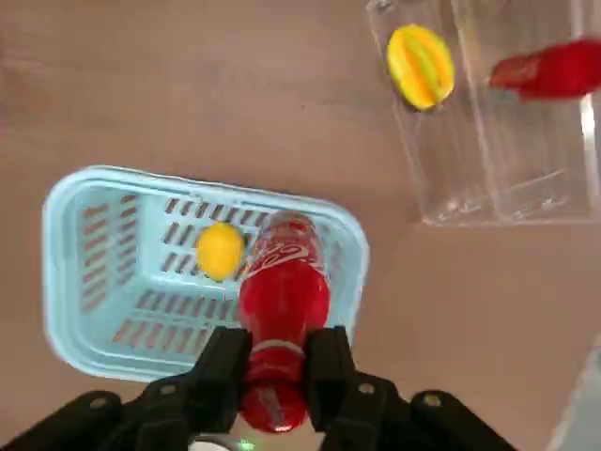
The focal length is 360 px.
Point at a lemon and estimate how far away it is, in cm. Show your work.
Position in the image: (220, 249)
Edges: (207, 275), (232, 226)
Span in the image = sqrt((232 - 207)^2 + (275 - 226)^2) = 55 px
True span: about 7.8 cm
Depth = focal length * true span / span in the image = 360 * 7.8 / 55 = 51.1 cm
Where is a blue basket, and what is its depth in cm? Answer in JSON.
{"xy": [75, 282], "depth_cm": 39.0}
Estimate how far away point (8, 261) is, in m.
0.541
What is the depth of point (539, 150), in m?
0.528
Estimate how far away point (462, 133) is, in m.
0.517
